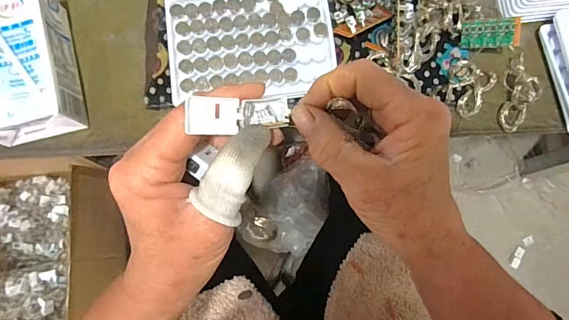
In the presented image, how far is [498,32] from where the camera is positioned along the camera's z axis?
0.299 meters

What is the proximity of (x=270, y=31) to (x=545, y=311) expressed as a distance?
11.25 inches

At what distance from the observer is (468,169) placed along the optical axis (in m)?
0.984

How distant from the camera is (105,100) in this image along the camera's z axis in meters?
0.346

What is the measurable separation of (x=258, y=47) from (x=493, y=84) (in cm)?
19.4

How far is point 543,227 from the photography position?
0.943m

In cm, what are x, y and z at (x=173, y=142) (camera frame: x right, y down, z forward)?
(-5.5, -0.8, 20.6)

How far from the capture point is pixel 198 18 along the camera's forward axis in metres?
0.328

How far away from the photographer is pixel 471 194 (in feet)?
3.167

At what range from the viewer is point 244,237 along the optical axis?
0.902 meters

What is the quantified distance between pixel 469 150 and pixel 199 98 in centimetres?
95.0

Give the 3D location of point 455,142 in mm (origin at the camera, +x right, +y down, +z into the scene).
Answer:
(453, -46, 1002)

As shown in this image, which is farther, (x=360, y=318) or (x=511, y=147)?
(x=511, y=147)

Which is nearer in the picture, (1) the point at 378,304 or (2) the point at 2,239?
(1) the point at 378,304

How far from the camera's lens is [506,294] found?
231 mm

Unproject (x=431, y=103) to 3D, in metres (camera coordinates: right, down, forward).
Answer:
(0.075, -0.028, 0.194)

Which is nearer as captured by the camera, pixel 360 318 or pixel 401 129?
pixel 401 129

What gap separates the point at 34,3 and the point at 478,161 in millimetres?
968

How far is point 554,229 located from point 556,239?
0.084 ft

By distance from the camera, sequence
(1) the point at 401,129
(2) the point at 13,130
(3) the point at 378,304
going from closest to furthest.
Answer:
(1) the point at 401,129 < (2) the point at 13,130 < (3) the point at 378,304

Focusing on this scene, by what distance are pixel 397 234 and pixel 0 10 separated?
13.03 inches

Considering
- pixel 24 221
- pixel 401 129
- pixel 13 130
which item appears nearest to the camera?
pixel 401 129

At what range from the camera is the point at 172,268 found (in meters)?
0.217
